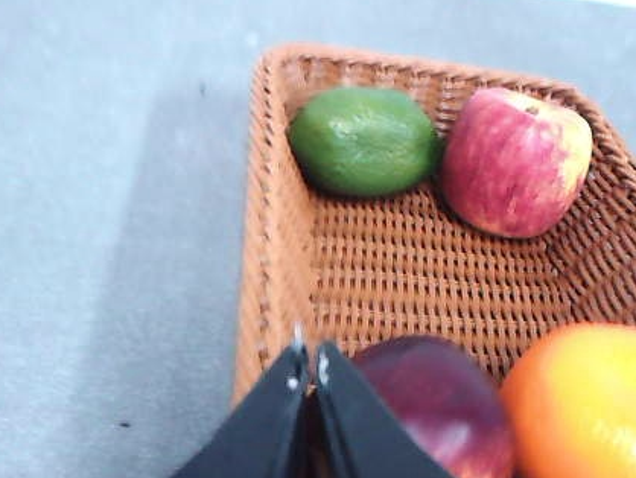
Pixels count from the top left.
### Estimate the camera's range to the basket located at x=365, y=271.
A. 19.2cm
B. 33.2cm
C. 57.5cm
B.

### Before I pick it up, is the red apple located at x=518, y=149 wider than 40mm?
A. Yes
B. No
A.

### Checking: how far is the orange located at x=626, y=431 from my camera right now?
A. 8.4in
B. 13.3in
A.

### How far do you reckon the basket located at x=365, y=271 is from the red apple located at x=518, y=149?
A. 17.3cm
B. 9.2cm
B.

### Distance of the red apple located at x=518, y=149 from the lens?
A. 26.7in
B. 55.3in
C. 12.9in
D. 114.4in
C.

